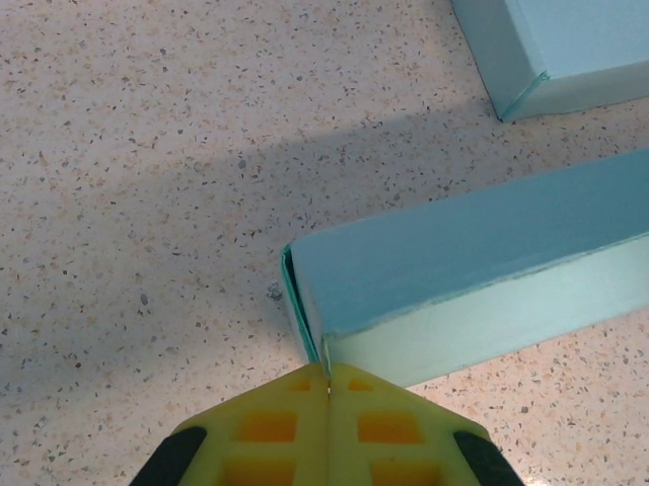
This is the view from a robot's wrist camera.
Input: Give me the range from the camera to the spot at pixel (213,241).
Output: approx. 202 millimeters
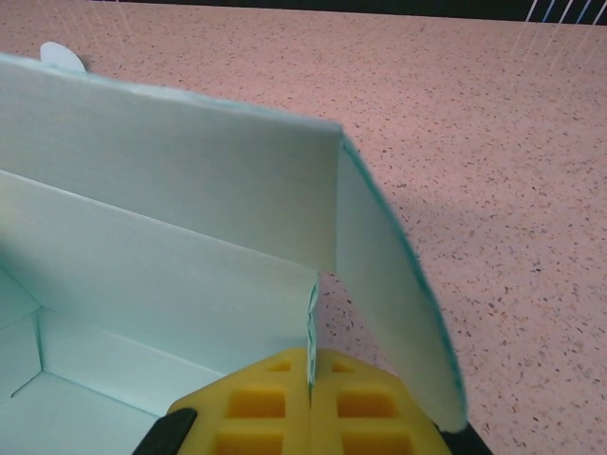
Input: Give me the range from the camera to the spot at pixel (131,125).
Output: approx. 60 millimeters
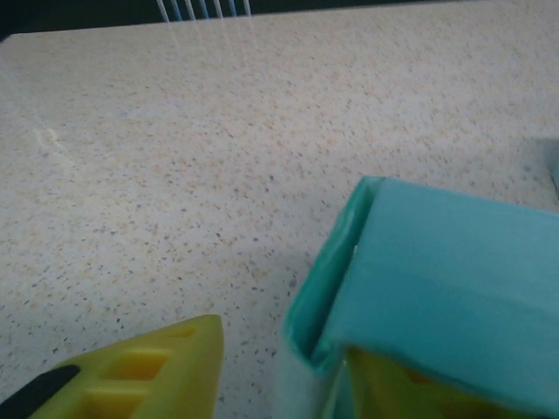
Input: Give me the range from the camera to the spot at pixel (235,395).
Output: approx. 163 millimeters
